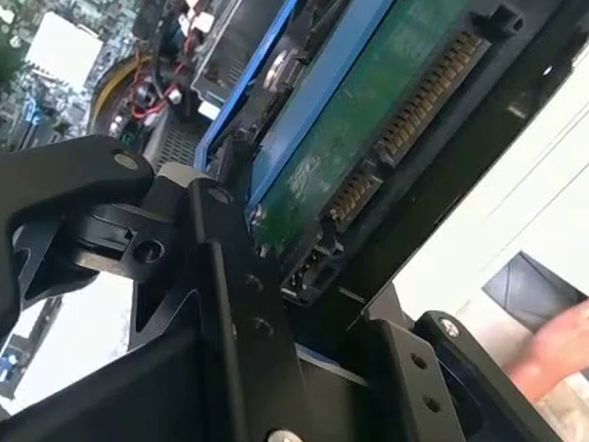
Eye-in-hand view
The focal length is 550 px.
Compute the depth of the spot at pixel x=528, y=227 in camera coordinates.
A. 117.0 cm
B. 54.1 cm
B. 54.1 cm
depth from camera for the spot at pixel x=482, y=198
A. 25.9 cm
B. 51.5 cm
B. 51.5 cm
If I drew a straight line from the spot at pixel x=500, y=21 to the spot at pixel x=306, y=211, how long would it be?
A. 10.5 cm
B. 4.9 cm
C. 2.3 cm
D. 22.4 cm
B. 4.9 cm
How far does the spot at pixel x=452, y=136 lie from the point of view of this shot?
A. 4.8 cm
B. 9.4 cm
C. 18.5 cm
B. 9.4 cm
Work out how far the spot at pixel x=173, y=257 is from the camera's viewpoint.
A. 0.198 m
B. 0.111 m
B. 0.111 m
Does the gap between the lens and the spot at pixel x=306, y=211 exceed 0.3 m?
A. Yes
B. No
B. No
